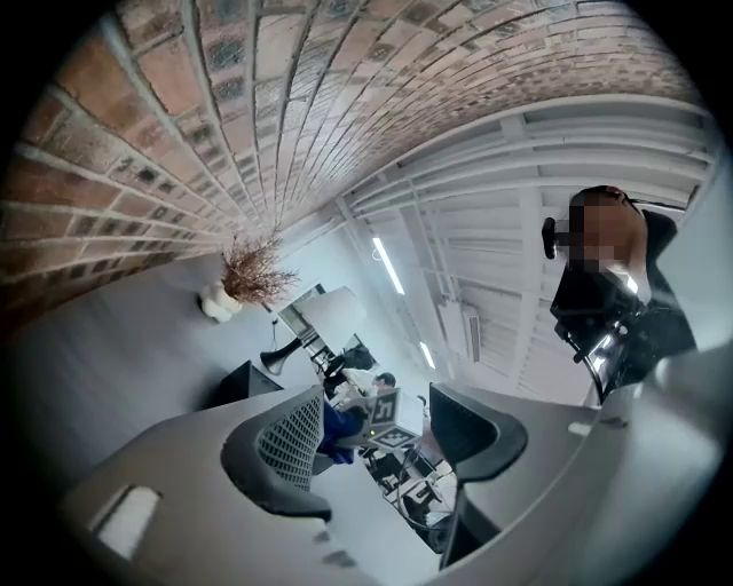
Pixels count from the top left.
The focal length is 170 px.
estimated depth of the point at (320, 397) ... 0.10 meters
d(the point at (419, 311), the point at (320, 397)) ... 3.94 meters
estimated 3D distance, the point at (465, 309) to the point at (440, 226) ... 1.36 meters
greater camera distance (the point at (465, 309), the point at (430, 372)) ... the point at (430, 372)
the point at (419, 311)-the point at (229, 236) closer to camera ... the point at (229, 236)
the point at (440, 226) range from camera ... 2.23 meters
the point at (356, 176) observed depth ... 1.62 meters
